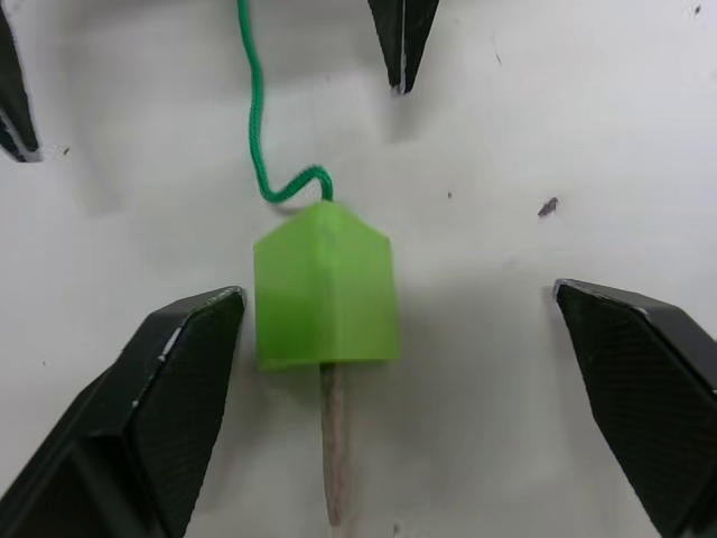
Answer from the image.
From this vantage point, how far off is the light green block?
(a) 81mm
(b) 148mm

(a)

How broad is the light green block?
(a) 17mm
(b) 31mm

(b)

